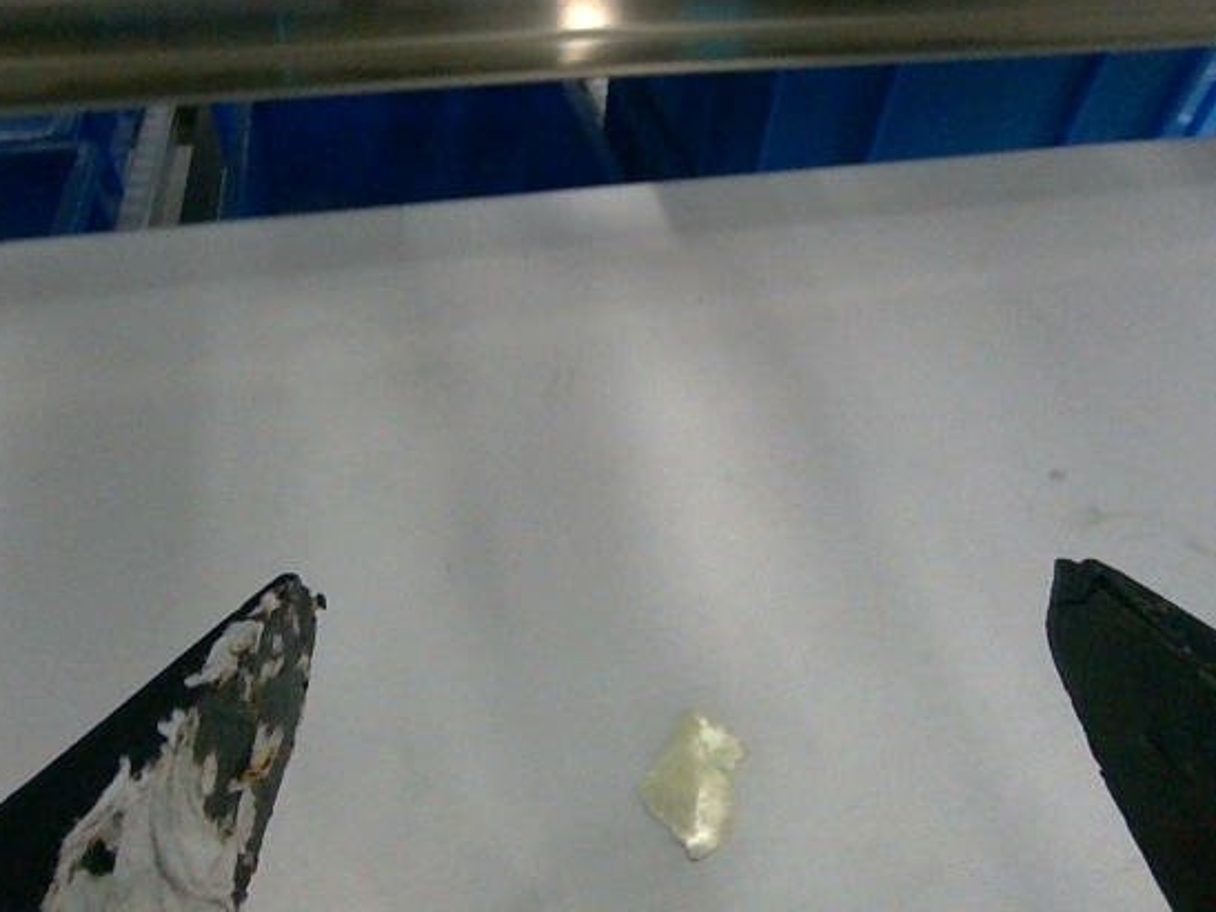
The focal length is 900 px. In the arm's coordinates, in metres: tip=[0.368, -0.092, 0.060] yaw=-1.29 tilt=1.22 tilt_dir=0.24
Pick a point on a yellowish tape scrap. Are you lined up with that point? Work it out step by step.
Yellowish tape scrap: pixel (693, 782)
Going straight down, the gripper lands at: (582, 889)
Offset right in the image: about 0.030 m
Offset up in the image: about 0.027 m
Image right, in the arm's axes = (cos(yaw), sin(yaw)) = (cos(-1.29), sin(-1.29)) = (0.277, -0.961)
Image up, in the arm's axes = (-sin(yaw), cos(yaw)) = (0.961, 0.277)
Move = offset right * image right + offset up * image up = 0.030 * (0.277, -0.961) + 0.027 * (0.961, 0.277) = (0.034, -0.021) m
Goal = tip + move = (0.368, -0.092) + (0.034, -0.021) = (0.402, -0.113) m
Distance to move = sqrt(0.034^2 + (-0.021)^2) = 0.040 m
Lined up (within 0.02 m)? 0.040 >= 0.02, so no
